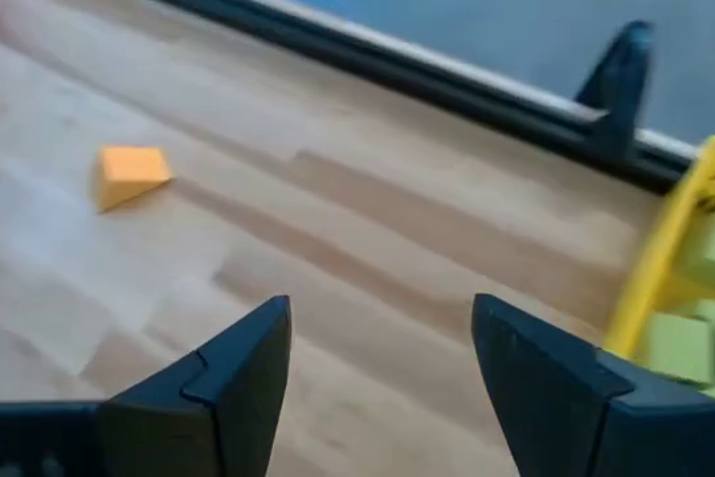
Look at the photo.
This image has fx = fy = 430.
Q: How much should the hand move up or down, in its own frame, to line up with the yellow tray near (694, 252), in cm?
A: down by 3.5
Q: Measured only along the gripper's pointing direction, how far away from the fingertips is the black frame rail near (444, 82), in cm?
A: 22.1
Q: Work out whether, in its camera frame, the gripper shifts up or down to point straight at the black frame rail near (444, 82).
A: up
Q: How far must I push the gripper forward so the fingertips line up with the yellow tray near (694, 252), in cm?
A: 12.9
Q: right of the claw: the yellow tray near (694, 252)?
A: Yep
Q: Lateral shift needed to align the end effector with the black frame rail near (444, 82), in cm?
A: right by 5.7
